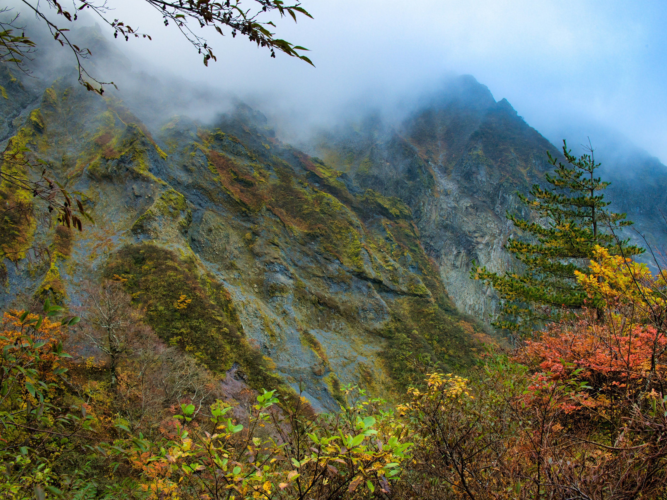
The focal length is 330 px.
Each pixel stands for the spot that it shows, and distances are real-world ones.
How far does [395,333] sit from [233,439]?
33.2m

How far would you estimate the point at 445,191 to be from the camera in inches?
2599

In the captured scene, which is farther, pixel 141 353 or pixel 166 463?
pixel 141 353

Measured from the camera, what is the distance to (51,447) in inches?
99.5

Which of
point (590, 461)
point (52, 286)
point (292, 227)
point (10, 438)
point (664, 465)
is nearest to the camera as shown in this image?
point (664, 465)

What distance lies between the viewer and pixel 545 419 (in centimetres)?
361

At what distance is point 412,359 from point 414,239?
53.4 meters

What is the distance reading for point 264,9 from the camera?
2427 mm

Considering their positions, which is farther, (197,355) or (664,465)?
(197,355)

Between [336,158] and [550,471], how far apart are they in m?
76.5

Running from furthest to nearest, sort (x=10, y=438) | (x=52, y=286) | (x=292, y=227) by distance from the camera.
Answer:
1. (x=292, y=227)
2. (x=52, y=286)
3. (x=10, y=438)

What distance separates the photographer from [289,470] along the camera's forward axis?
3.02 meters

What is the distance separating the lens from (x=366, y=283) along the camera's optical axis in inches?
1564

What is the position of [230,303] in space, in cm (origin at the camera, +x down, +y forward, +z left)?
(441, 2778, 847)

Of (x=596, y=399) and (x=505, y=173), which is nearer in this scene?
(x=596, y=399)

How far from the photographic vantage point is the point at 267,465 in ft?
9.49

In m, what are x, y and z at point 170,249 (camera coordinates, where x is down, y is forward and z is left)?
(-0.05, 27.96, 13.46)

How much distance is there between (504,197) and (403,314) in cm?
3816

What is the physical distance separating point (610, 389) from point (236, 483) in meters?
6.05

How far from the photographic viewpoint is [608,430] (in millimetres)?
5562

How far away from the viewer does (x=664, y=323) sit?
11.4 ft

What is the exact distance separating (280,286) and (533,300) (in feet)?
80.5

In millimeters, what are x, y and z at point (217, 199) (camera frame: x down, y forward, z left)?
(-5654, 37602, 12956)
